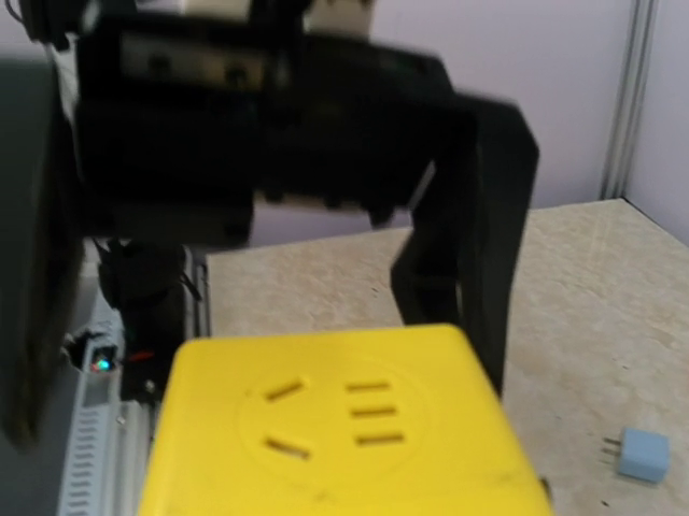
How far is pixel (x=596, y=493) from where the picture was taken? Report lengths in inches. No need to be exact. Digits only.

17

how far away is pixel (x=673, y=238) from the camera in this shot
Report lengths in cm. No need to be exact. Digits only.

78

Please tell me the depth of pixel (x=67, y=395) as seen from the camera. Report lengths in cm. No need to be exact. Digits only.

54

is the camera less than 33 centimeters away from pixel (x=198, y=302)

no

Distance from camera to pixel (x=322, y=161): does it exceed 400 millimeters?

no

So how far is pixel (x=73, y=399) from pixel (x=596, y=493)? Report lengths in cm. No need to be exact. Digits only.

52

